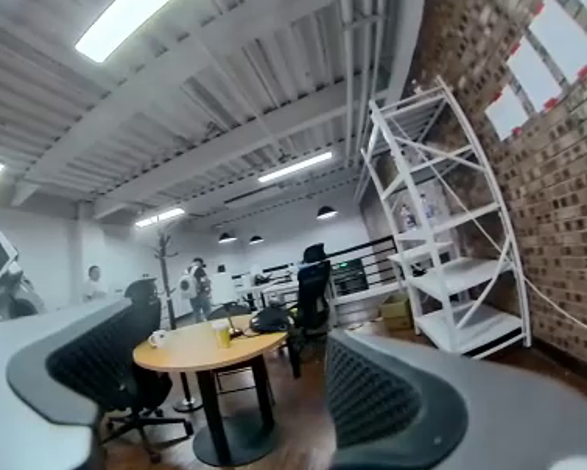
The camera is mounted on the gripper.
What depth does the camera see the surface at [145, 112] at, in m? Approximately 1.97 m.
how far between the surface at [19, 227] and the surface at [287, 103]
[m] Approximately 4.69 m.
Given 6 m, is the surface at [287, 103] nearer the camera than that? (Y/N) Y.
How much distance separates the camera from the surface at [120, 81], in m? Approximately 1.46 m.
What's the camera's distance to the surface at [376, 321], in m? Approximately 3.12 m.
